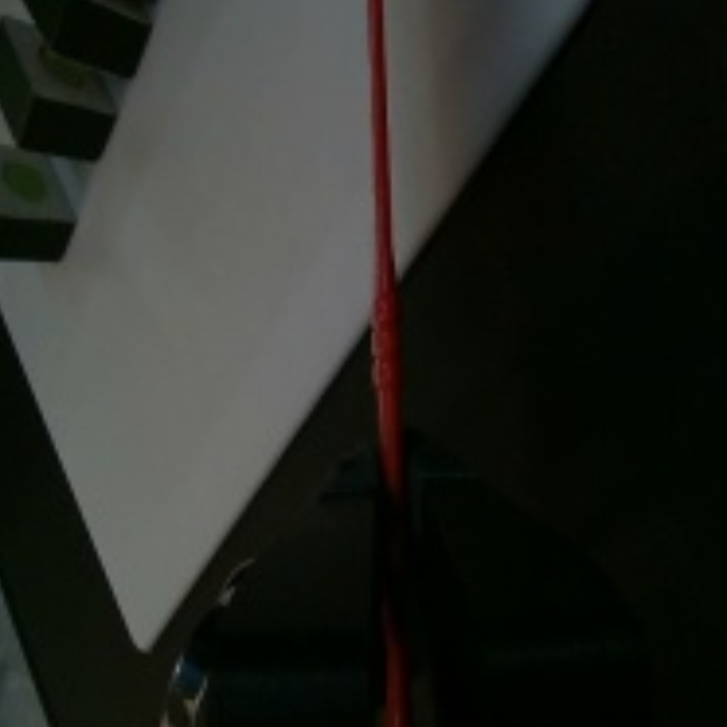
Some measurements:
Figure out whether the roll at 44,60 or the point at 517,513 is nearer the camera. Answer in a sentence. Of the point at 517,513 and the roll at 44,60, the camera is closer to the point at 517,513.
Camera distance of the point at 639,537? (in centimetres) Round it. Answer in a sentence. In camera coordinates, the point at 639,537 has a depth of 15 centimetres.
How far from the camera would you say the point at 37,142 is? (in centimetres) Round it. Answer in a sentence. The point at 37,142 has a depth from the camera of 25 centimetres.
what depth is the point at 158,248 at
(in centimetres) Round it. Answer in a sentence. The camera is separated from the point at 158,248 by 25 centimetres.
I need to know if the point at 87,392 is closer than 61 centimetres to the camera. Yes.
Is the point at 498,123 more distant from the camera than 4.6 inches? Yes.
